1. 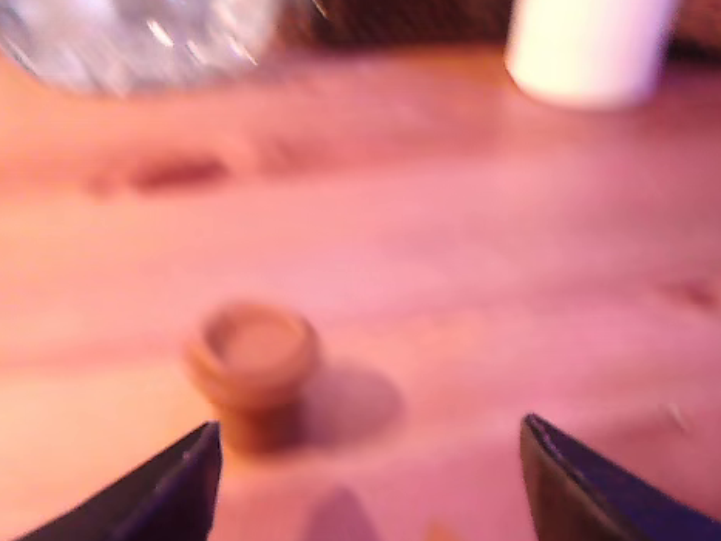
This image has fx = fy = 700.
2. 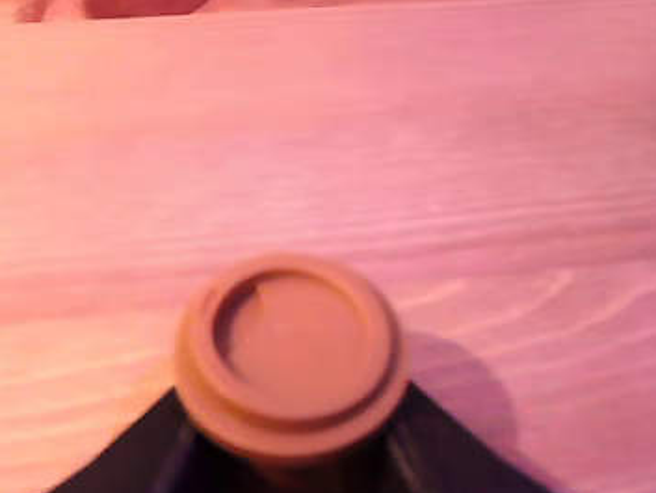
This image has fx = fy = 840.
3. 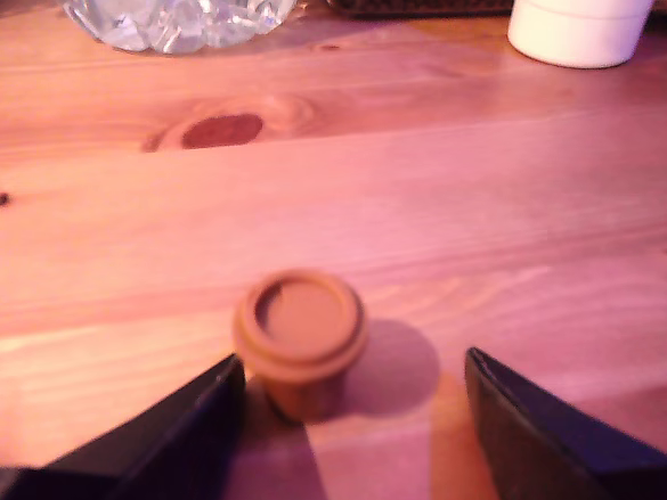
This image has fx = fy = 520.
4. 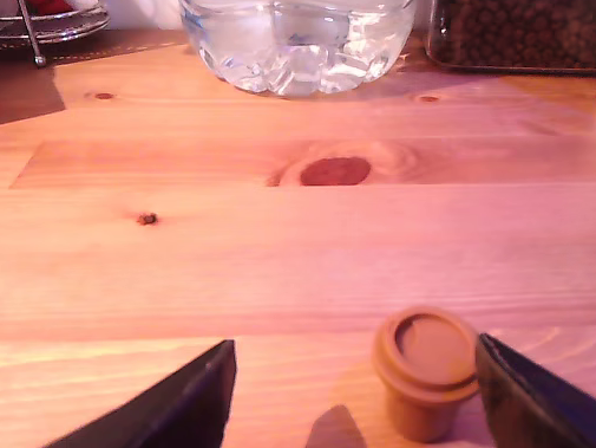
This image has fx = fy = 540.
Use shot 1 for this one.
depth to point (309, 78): 13.5 in.
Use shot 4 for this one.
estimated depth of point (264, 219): 9.4 in.
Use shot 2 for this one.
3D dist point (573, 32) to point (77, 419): 6.0 in.
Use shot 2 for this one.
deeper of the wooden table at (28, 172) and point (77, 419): The wooden table at (28, 172).
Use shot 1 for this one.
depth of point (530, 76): 13.5 in.
